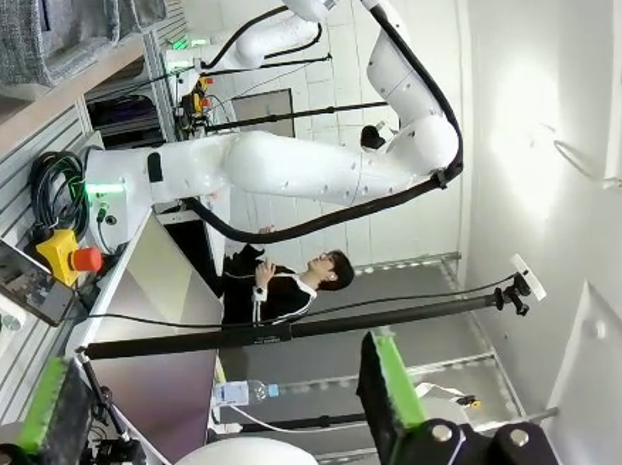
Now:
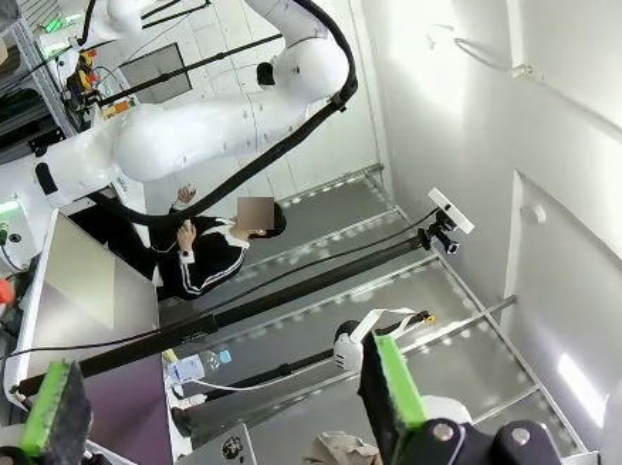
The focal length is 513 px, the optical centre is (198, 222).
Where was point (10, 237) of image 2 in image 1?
[107, 218]
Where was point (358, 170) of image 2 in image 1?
[436, 255]
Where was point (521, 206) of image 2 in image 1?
[584, 319]
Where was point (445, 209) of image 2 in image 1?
[523, 274]
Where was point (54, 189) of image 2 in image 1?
[161, 180]
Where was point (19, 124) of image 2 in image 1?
[125, 129]
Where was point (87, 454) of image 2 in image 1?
[125, 437]
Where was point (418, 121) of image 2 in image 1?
[504, 216]
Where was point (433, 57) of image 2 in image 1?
[532, 155]
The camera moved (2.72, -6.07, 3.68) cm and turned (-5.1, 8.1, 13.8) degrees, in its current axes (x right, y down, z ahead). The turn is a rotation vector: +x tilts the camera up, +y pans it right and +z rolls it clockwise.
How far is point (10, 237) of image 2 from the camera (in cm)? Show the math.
In image 1: (107, 218)
Lens distortion: too large to triangulate
Depth ≈ 90.8 cm
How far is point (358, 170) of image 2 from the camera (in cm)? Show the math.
In image 1: (436, 255)
Lens distortion: too large to triangulate
Depth ≈ 401.2 cm
